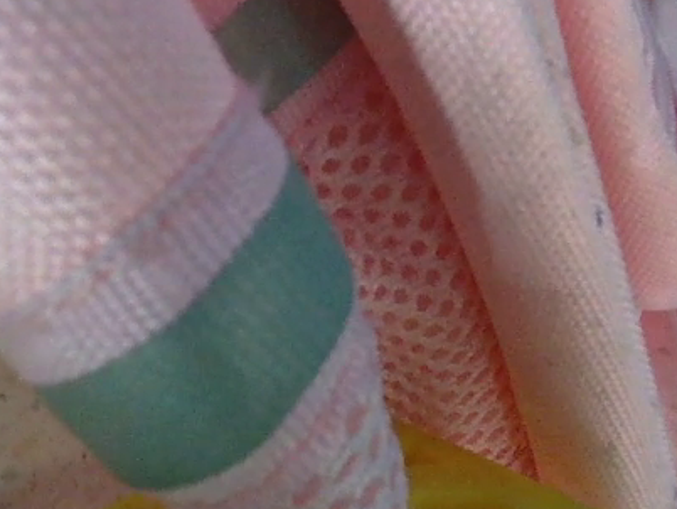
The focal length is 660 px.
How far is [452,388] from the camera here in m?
0.086

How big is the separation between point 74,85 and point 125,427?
0.023 metres

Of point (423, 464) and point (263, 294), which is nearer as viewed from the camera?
point (263, 294)

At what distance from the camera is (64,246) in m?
0.042

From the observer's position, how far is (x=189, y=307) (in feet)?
0.146

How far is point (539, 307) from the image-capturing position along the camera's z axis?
0.076 meters

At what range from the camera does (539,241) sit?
0.073 meters

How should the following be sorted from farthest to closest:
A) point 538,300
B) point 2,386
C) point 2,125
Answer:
point 2,386
point 538,300
point 2,125

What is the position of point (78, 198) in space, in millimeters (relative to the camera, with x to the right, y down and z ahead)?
(-16, -4, 41)

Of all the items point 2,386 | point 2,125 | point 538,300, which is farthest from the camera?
point 2,386

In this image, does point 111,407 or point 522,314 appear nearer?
point 111,407

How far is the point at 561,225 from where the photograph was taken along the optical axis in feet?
0.237

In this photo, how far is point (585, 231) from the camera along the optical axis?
0.073m

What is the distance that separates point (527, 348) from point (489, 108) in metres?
0.030

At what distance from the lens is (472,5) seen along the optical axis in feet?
0.205

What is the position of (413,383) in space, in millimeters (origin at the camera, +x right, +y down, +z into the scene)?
(10, 17, 87)

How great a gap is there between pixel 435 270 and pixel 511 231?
0.011 m

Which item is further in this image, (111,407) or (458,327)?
(458,327)

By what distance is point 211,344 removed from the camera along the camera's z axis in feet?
0.149

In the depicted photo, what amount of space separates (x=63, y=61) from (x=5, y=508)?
0.123m

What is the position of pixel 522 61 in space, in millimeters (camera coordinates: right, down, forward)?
(19, -20, 66)
